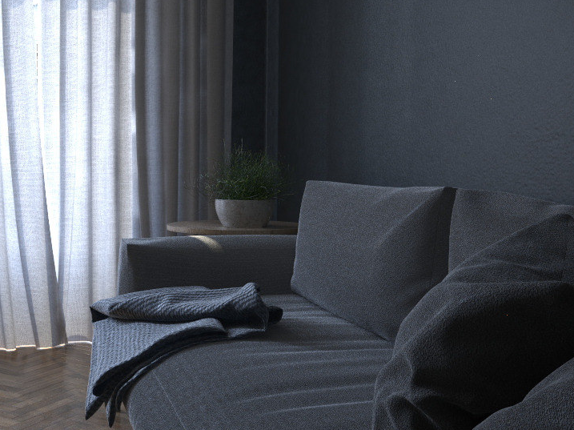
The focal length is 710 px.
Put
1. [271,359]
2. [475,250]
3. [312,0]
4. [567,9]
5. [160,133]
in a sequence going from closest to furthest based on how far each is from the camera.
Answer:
[475,250]
[271,359]
[567,9]
[312,0]
[160,133]

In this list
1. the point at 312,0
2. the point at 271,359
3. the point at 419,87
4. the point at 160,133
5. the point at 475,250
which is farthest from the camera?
the point at 160,133

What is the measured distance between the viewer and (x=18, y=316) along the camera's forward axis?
3252 millimetres

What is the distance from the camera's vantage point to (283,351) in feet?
5.28

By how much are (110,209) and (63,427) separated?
1354 mm

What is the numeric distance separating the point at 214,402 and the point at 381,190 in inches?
34.6

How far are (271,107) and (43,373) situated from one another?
1743mm

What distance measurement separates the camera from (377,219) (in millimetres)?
1780

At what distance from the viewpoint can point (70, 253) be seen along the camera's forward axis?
3.30 metres

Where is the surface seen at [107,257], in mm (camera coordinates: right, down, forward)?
(-868, 206, 3395)

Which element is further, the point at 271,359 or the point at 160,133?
the point at 160,133

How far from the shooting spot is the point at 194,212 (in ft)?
11.4

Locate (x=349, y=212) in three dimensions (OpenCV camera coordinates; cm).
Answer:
(17, -1, 196)

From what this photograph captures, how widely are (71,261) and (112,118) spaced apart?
0.72 meters

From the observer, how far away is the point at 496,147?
1.91 metres

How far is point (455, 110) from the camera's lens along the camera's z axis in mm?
2095

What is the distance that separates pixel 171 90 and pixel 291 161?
68 cm

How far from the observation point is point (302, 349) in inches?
64.6

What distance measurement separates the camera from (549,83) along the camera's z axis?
5.64 ft

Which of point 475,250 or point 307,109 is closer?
point 475,250

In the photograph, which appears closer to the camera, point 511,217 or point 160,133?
point 511,217

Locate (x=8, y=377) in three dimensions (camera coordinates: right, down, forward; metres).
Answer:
(-1.11, 0.65, 2.77)

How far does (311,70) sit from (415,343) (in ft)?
8.01
